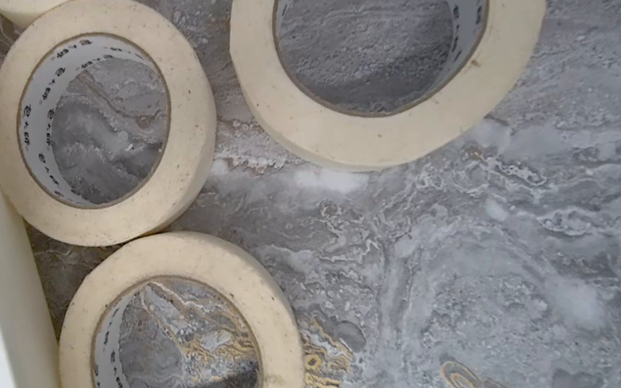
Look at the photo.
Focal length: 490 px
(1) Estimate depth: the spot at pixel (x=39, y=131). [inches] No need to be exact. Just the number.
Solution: 9
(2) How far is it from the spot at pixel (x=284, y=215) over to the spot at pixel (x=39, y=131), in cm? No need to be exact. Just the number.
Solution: 14
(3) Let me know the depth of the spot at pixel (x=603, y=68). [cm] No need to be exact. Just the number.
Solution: 27
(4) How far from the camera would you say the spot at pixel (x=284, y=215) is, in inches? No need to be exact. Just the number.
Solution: 10
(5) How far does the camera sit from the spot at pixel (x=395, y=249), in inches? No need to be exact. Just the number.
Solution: 10
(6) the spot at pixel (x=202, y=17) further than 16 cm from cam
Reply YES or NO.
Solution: YES
